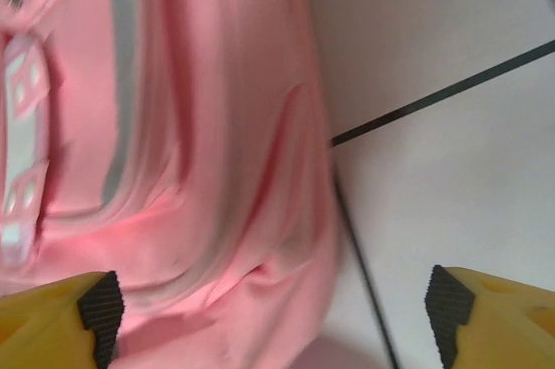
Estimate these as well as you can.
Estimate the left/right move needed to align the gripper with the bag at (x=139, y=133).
left: 4.3 centimeters

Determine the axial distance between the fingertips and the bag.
4.8 centimeters

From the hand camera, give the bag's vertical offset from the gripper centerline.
up: 1.9 centimeters

